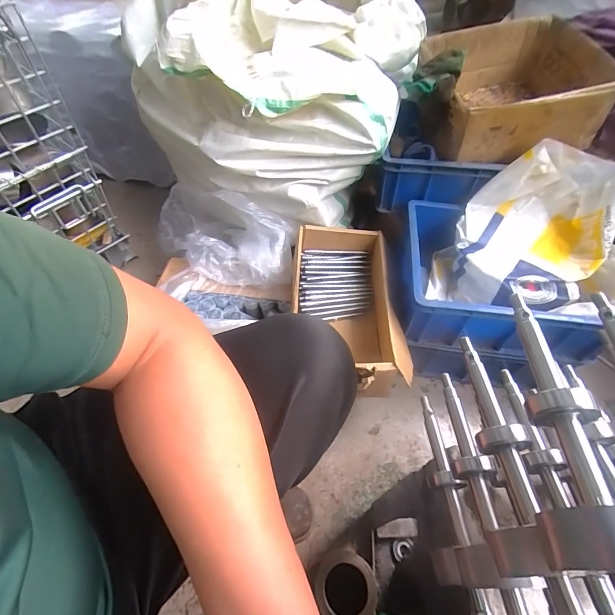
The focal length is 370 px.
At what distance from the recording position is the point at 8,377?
0.702 ft

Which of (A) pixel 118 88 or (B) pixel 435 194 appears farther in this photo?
(A) pixel 118 88

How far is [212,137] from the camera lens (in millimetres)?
708

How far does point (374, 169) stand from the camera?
36.54 inches

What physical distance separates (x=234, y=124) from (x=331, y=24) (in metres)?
0.257

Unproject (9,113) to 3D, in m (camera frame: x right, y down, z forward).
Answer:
(-0.505, -0.329, 0.593)

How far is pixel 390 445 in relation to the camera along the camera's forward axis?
79.4 centimetres

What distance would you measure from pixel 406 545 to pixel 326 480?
0.566 feet

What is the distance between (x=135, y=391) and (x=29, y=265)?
119mm

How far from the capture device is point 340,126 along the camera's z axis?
70.6cm

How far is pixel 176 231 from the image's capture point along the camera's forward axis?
915 mm

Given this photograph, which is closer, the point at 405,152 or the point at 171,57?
the point at 171,57

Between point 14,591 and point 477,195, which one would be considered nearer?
point 14,591

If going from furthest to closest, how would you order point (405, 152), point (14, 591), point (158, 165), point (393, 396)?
point (158, 165) → point (393, 396) → point (405, 152) → point (14, 591)

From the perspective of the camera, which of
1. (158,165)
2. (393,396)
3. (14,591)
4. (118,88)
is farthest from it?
(158,165)

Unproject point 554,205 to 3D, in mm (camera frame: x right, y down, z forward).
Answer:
(518, -217, 759)

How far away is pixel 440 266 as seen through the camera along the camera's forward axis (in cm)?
81.2

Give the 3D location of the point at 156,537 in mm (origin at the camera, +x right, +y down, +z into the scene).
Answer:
(-151, 227, 380)

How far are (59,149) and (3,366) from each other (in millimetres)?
779

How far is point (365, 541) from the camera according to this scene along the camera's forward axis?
2.241 ft

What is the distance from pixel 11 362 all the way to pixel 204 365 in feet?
0.402

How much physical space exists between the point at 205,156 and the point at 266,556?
2.295ft

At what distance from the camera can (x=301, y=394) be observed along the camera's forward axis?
342 mm
